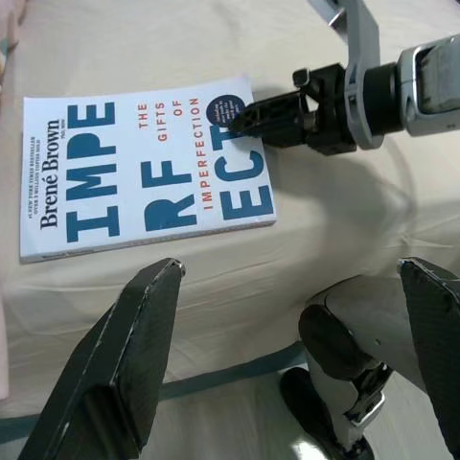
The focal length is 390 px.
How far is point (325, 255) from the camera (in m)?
0.351
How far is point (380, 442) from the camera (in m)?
0.654
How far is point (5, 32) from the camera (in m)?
0.417
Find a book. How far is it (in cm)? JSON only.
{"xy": [133, 168], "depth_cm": 32.9}
